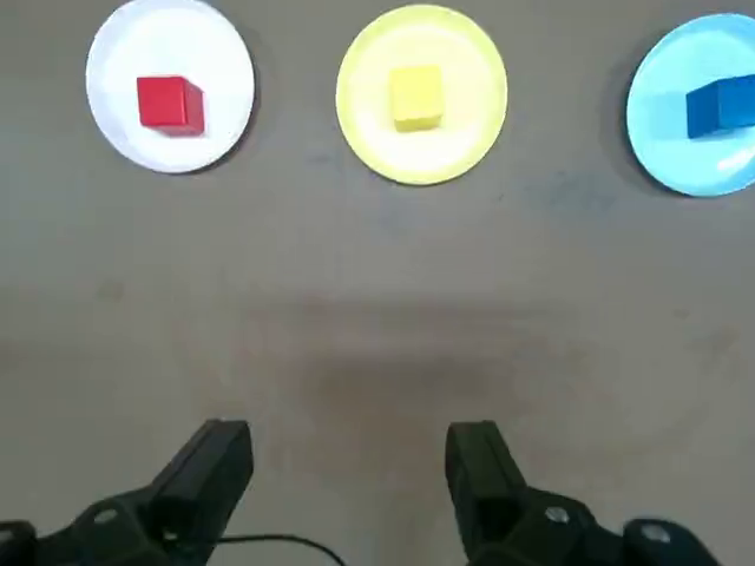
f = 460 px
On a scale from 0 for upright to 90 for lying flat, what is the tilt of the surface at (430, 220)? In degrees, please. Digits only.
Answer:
90
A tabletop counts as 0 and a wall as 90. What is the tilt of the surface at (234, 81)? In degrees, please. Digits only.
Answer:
17
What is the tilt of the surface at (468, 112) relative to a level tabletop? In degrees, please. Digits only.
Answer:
4
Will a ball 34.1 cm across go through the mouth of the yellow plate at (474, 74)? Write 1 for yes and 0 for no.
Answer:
0
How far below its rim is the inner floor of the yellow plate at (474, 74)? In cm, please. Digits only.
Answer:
1.1
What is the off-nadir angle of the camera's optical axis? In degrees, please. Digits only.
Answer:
8
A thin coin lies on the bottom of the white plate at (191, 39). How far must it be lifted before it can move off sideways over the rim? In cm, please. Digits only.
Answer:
1.3
